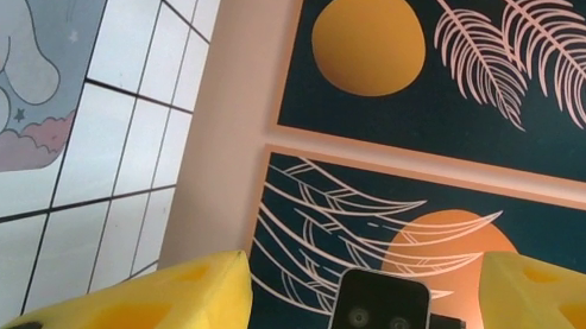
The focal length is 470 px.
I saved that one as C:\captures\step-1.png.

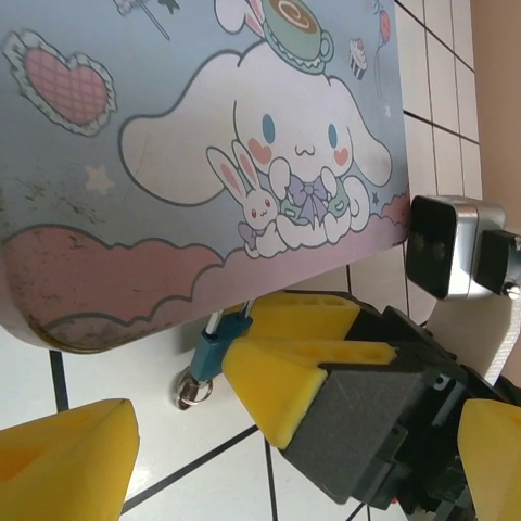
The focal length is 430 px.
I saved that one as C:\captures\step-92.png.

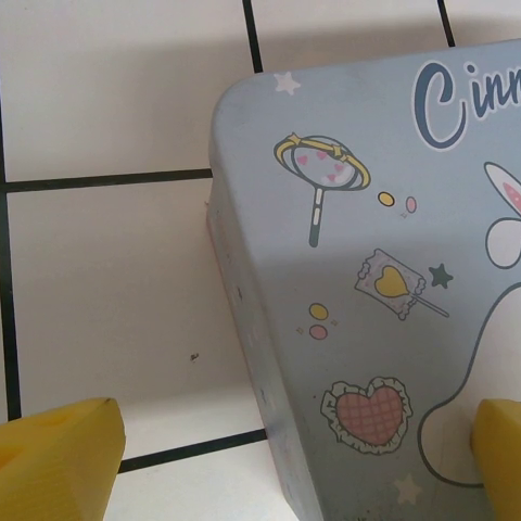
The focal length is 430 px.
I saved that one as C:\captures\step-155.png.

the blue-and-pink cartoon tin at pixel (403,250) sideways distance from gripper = 0.022 m right
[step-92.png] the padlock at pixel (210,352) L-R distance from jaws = 0.035 m left
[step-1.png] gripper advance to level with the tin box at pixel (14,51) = 0.090 m
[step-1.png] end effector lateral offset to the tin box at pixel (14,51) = 0.127 m left
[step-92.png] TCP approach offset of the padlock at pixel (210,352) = 0.071 m
